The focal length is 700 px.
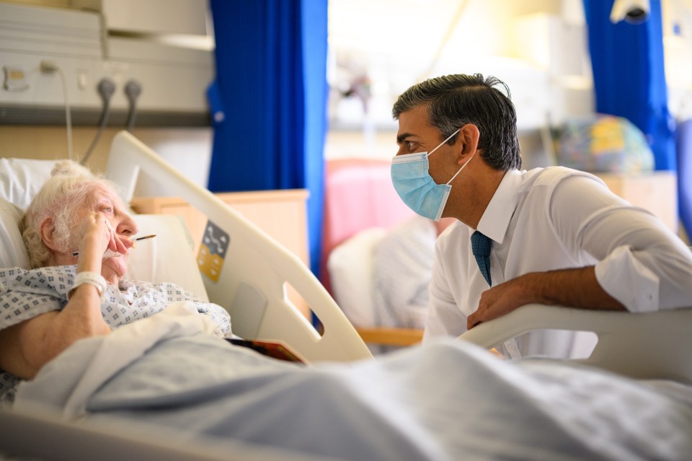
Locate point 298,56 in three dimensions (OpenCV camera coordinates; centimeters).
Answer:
(-21, -75, 302)

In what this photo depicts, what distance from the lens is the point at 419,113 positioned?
6.19ft

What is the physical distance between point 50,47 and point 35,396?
189cm

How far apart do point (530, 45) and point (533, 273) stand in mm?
3874

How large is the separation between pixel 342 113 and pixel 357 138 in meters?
0.30

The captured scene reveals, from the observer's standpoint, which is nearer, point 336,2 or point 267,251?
point 267,251

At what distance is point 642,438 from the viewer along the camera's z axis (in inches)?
38.1

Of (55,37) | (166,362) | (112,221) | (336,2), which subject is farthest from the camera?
(336,2)

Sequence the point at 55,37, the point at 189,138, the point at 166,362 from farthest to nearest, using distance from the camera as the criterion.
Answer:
the point at 189,138 → the point at 55,37 → the point at 166,362

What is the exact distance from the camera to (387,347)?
3268mm

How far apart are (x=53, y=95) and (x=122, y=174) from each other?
695 mm

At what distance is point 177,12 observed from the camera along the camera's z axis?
124 inches

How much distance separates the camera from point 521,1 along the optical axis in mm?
5180

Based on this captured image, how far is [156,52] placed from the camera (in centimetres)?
305

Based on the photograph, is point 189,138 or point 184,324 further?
point 189,138

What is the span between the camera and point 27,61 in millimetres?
2648

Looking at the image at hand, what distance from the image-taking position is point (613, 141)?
4477 mm

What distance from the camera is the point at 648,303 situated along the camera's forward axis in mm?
1365

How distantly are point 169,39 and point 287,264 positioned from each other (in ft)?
5.70

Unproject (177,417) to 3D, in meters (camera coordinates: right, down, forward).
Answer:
(-0.26, 0.29, 1.07)

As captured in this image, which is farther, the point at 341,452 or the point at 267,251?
the point at 267,251

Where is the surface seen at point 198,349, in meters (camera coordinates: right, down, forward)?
(-0.28, 0.22, 1.31)

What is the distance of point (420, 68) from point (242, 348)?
10.5 feet
